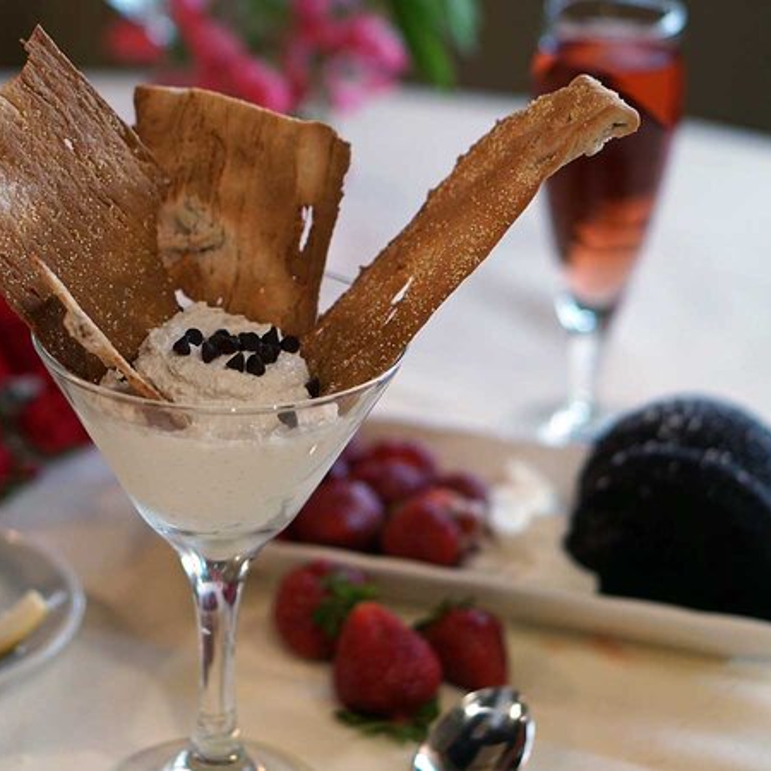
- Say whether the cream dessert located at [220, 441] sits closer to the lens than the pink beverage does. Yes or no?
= yes
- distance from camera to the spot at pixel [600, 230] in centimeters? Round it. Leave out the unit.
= 92
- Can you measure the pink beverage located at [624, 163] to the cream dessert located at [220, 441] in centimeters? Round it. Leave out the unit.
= 31
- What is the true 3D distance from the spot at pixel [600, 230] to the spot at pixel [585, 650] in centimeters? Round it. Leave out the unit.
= 21
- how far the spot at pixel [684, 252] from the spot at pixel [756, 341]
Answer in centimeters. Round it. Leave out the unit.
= 11
